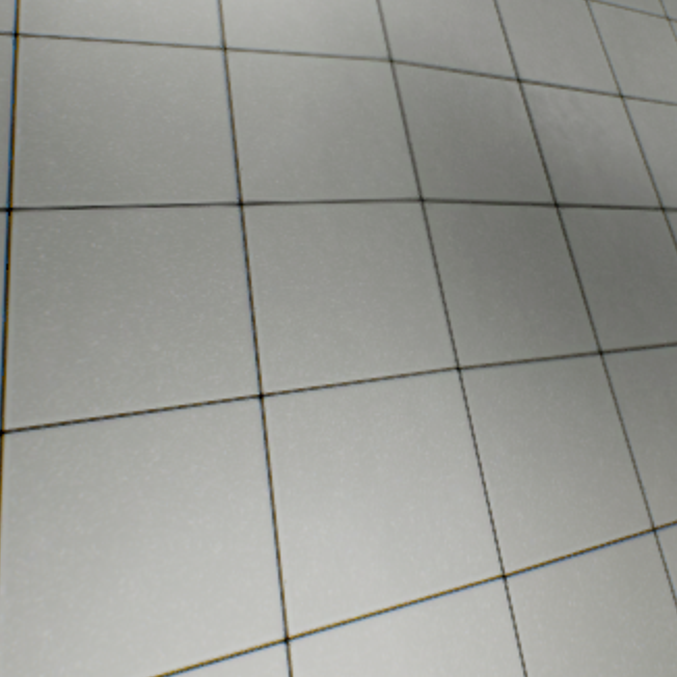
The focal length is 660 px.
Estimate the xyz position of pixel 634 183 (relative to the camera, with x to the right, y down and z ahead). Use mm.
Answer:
(1072, -559, 2218)

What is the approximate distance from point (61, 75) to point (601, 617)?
1921mm

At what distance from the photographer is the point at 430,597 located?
159cm

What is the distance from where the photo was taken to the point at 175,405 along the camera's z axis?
160 centimetres

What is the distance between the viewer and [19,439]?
5.00 feet

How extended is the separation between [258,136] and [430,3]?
0.87m

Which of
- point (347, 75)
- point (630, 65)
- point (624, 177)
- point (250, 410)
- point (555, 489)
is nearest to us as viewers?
point (250, 410)

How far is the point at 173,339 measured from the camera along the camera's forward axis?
1.64 metres

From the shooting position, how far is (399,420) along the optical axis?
169cm

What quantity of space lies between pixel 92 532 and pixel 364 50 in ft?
4.82

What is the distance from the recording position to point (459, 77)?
6.85 ft

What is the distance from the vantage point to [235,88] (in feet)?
6.11

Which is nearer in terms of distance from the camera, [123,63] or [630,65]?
[123,63]

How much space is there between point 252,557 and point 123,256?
0.74 metres

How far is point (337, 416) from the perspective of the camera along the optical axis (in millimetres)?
1659

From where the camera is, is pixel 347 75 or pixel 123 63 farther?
pixel 347 75

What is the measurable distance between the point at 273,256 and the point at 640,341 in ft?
3.81

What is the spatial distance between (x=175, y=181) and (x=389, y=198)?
1.85ft

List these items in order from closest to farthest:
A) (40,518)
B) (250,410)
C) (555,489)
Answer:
(40,518), (250,410), (555,489)

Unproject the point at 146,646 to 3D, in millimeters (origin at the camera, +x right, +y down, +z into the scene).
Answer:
(-345, 569, 1466)

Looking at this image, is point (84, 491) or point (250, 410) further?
point (250, 410)

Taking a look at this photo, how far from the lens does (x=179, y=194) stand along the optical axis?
1.74 m

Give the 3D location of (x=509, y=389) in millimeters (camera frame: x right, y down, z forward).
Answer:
(468, 132, 1787)
